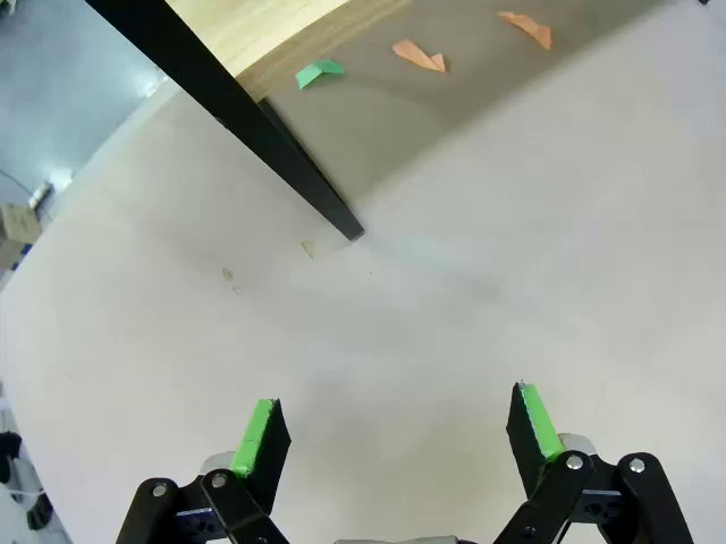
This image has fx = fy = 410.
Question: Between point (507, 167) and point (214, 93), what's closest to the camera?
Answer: point (214, 93)

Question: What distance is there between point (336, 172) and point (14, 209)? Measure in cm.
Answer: 193.4

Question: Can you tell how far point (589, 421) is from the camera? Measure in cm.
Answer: 21.1

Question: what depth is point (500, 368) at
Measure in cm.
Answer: 22.6

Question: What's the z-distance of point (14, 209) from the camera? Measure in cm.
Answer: 135.8

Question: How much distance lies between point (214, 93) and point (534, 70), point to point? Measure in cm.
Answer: 23.9

